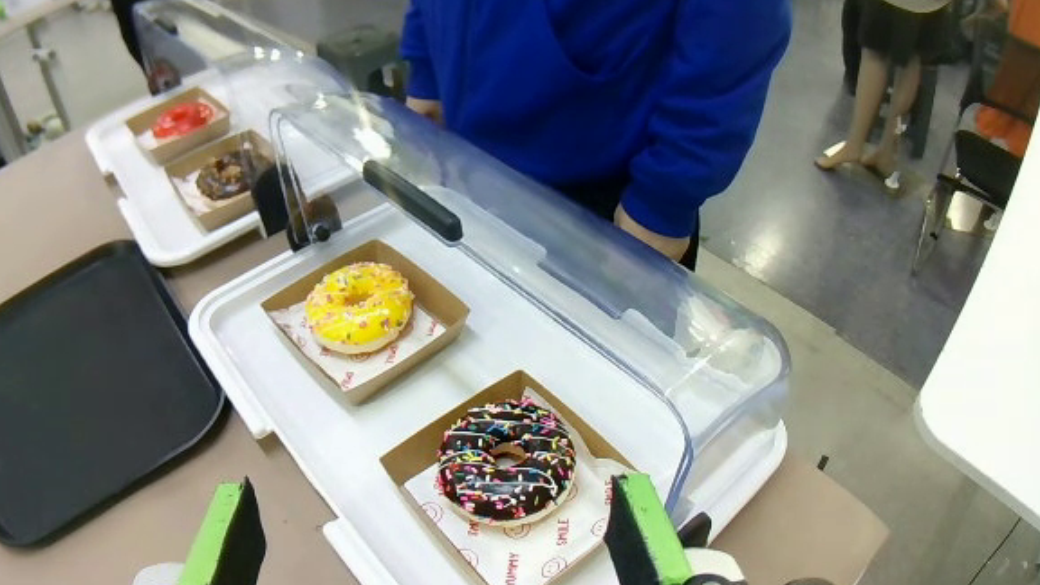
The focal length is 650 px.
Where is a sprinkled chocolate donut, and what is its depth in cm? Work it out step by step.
Pixel: (520, 430)
Edges: (439, 461), (575, 461)
Apparent size = 575 - 439 = 136 px
True size ~ 9.2 cm
Distance from the camera = focal length * true size / apparent size = 650 * 9.2 / 136 = 44.0 cm
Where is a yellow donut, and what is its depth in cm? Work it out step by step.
Pixel: (360, 304)
Edges: (313, 331), (407, 285)
Apparent size = sqrt((407 - 313)**2 + (331 - 285)**2) = 105 px
True size ~ 9.1 cm
Distance from the camera = focal length * true size / apparent size = 650 * 9.1 / 105 = 56.3 cm
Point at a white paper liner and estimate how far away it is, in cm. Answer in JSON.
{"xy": [517, 560], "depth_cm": 40.4}
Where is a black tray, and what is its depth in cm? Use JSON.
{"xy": [87, 385], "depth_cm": 54.2}
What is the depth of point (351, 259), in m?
0.607
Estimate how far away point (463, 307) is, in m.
0.544
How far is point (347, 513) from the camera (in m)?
0.442
